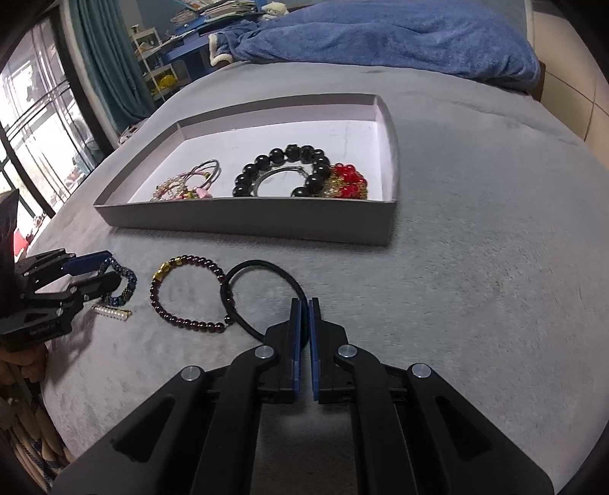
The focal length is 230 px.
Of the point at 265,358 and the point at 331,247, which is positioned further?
the point at 331,247

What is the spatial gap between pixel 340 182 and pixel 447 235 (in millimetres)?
83

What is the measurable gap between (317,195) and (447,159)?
143 mm

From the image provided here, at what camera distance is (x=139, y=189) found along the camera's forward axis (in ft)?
0.79

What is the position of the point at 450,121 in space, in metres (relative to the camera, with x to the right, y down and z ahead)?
(0.207, -0.179, 0.241)

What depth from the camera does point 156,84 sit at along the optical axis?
4.645ft

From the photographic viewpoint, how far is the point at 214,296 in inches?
5.25

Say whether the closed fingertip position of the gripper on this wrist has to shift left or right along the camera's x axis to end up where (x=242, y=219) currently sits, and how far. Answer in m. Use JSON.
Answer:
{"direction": "left", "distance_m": 0.038}

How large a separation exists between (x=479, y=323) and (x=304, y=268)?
107 millimetres

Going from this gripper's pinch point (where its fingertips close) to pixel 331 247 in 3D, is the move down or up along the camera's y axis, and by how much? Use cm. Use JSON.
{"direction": "up", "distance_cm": 3.8}

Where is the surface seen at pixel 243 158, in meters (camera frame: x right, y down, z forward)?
(-0.061, -0.095, 0.226)

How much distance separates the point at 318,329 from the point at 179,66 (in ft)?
7.87

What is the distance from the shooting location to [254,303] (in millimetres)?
127

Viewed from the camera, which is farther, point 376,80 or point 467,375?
point 376,80

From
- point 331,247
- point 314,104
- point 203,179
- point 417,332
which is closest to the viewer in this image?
point 417,332

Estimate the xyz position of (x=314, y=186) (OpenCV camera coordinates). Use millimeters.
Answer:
(9, -44, 159)

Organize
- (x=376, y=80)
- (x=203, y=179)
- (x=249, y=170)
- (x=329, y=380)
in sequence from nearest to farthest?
(x=329, y=380) < (x=249, y=170) < (x=203, y=179) < (x=376, y=80)

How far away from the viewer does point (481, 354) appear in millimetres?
85

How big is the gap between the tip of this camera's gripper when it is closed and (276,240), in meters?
0.05

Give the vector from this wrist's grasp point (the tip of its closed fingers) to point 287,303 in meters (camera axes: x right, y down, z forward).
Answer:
(-0.008, -0.008, -0.005)

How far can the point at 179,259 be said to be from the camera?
0.15 metres

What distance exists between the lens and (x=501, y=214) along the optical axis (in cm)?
13.5

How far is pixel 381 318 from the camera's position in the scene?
0.11 metres

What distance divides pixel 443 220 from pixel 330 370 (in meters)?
0.13

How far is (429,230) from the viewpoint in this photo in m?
0.14

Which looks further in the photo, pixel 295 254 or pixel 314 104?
pixel 314 104

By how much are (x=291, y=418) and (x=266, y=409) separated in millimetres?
12
